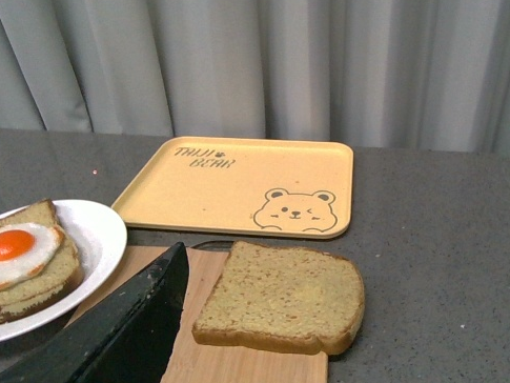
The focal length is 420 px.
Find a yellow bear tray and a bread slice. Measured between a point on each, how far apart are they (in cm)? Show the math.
Yellow bear tray: pixel (257, 186), depth: about 60.6 cm
Bread slice: pixel (278, 299), depth: about 38.8 cm
Gap across the image: about 10.4 cm
Depth gap = 60.6 - 38.8 = 21.8 cm
Total distance = sqrt(gap across the image^2 + depth gap^2) = sqrt(10.4^2 + 21.8^2) = 24.2 cm
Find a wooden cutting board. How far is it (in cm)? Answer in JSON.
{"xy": [212, 376], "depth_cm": 34.1}
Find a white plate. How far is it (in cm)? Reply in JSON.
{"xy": [98, 230], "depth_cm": 48.2}
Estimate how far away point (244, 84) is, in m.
0.667
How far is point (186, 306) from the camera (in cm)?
39.6
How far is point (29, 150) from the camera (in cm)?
70.2
